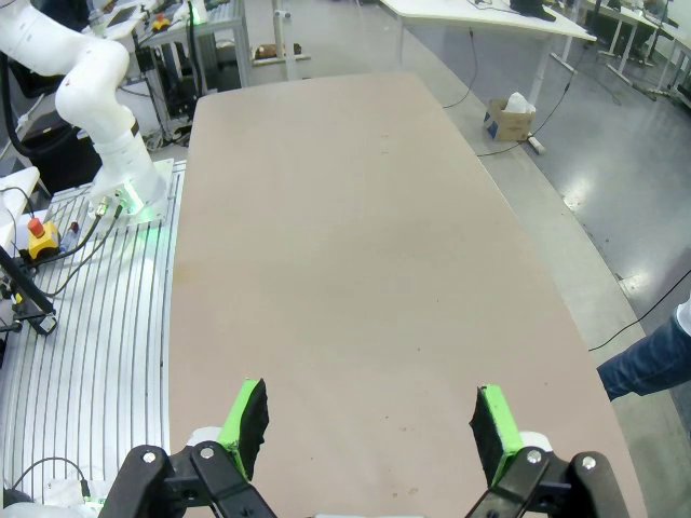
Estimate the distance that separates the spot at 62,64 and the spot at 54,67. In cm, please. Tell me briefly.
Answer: The real-world distance between the spot at 62,64 and the spot at 54,67 is approximately 1.7 cm.
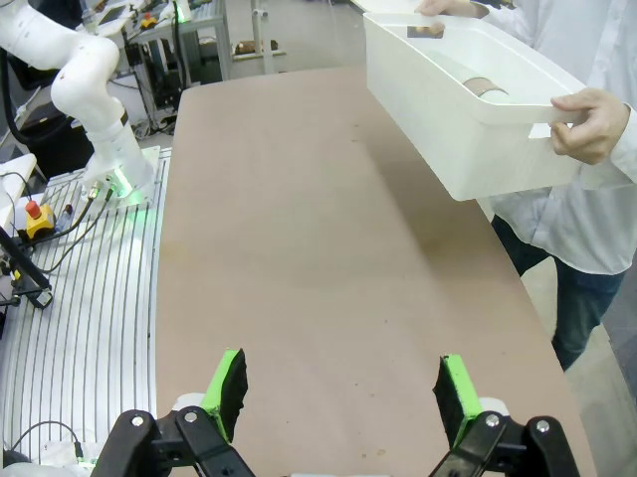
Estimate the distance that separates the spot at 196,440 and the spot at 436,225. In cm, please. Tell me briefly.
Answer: The real-world distance between the spot at 196,440 and the spot at 436,225 is approximately 59.7 cm.
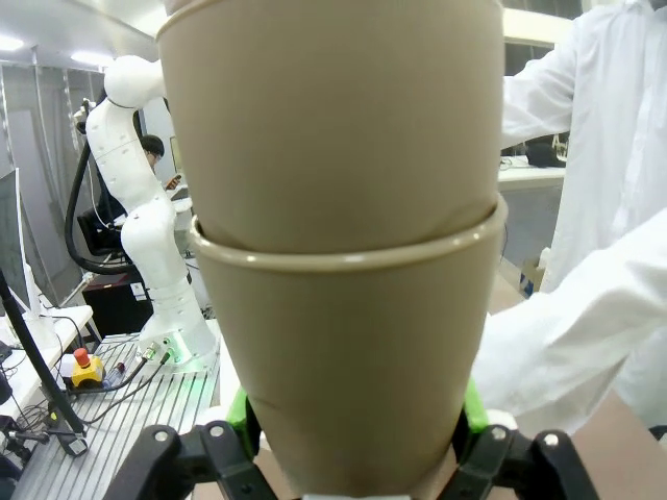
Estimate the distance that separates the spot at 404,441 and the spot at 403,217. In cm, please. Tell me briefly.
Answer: The real-world distance between the spot at 404,441 and the spot at 403,217 is approximately 6.0 cm.
